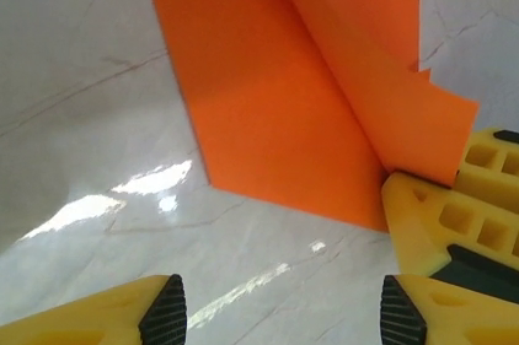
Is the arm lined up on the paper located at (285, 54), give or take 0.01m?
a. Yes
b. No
b. No
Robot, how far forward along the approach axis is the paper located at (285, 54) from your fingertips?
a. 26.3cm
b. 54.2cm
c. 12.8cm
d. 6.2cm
d. 6.2cm
